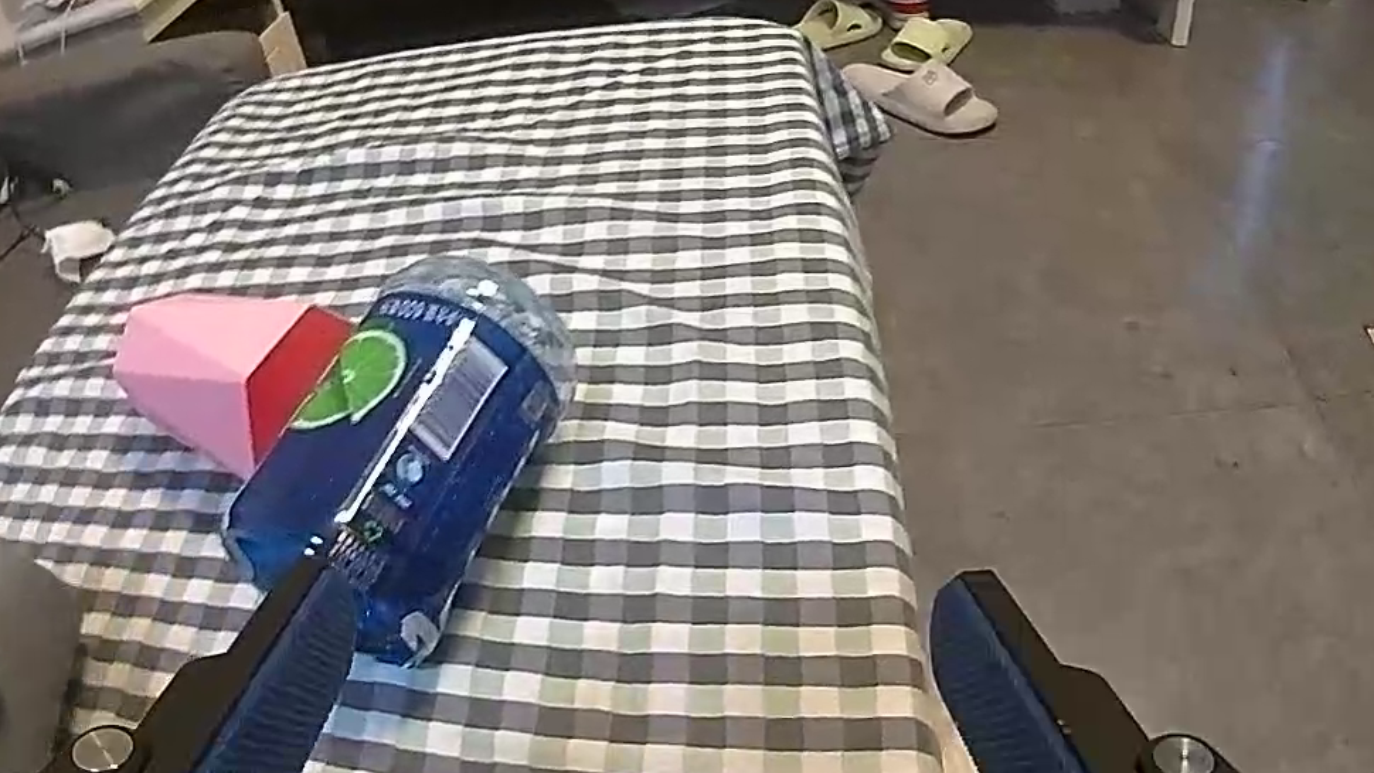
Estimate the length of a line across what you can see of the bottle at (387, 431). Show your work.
Real size ≈ 6.0 cm
Edge pixels: (317, 385), (498, 505)
Apparent size = √((498 - 317)² + (505 - 385)²) = 217 px
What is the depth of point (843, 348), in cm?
30.4
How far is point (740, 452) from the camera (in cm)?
27.7
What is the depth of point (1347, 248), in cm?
100.9
